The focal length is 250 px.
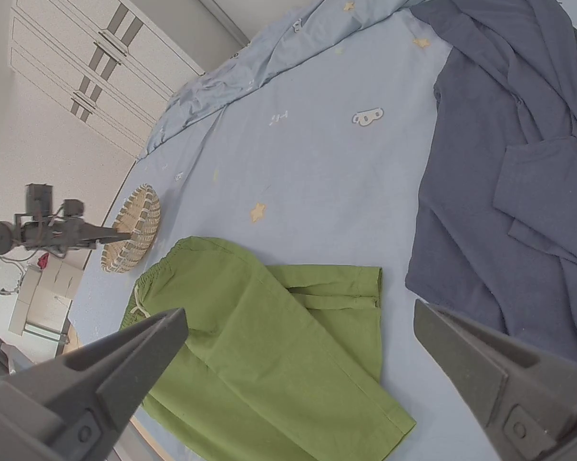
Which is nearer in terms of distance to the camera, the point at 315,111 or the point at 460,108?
the point at 460,108

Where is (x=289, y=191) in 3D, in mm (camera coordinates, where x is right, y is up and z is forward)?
(1, 62, 389)

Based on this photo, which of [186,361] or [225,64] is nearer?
[186,361]

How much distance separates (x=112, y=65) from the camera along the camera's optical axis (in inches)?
47.26

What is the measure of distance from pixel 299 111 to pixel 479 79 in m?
0.34

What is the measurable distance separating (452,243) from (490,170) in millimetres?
91

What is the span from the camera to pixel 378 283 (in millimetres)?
238

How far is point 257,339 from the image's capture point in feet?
0.96

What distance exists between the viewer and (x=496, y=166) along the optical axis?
0.20m

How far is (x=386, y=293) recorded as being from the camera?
23.7 centimetres

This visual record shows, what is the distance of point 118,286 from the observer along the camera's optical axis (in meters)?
0.67

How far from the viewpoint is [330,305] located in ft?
0.86

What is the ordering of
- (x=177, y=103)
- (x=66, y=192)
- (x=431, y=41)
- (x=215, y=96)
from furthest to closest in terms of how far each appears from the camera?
1. (x=66, y=192)
2. (x=177, y=103)
3. (x=215, y=96)
4. (x=431, y=41)

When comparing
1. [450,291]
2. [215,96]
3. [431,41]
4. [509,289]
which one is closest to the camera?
[509,289]

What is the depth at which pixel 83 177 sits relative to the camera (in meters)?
2.54

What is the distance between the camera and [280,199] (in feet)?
1.29

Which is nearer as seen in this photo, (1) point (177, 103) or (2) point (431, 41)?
(2) point (431, 41)

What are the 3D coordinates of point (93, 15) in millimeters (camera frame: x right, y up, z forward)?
(-1174, 1194, 853)

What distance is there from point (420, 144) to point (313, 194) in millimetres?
163

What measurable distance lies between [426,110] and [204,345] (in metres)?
0.45

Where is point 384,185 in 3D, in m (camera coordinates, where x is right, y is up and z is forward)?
(0.118, 0.053, 0.288)

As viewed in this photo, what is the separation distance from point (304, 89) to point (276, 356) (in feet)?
1.69

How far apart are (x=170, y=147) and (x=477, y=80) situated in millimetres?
1058
